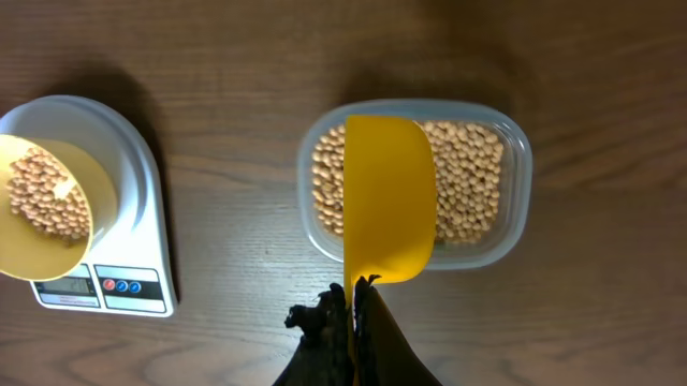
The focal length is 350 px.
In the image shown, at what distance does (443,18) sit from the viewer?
0.28 meters

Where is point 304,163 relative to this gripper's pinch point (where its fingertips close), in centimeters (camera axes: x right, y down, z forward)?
(-2.5, -5.4, 15.2)

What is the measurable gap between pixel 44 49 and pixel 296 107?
23.8 cm

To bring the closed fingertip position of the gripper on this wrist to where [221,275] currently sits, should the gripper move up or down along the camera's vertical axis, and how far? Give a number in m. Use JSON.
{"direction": "down", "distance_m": 0.051}

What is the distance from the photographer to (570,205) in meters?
0.31

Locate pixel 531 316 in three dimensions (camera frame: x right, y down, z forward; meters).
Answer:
(0.188, 0.123, 0.338)

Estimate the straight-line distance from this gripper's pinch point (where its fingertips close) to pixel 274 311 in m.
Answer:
0.29

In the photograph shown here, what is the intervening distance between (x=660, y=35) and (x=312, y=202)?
11.72 inches

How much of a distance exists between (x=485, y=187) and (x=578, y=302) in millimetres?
176

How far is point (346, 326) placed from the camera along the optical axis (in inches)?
2.99

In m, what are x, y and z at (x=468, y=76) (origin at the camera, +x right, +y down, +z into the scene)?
(0.107, -0.095, 0.288)

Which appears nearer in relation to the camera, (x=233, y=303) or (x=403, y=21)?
(x=403, y=21)

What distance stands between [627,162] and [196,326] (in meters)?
0.44

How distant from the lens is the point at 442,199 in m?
0.27

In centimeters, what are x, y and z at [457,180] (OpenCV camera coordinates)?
(8.9, -0.8, 26.2)

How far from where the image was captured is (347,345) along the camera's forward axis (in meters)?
0.07

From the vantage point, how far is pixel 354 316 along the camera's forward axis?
0.08 meters

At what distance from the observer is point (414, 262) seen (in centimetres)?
11.1

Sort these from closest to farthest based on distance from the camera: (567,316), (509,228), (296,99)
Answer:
(509,228), (296,99), (567,316)

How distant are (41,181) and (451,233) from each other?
345 mm

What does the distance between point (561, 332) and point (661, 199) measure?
0.15m

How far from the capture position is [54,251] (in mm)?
302

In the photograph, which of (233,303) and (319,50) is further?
(233,303)

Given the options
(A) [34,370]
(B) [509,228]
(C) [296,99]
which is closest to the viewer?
(B) [509,228]

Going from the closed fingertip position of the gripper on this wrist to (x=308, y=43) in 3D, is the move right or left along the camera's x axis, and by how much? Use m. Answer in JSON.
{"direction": "left", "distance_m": 0.026}

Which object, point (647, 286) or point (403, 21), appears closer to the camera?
point (403, 21)

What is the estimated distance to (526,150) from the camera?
0.23m
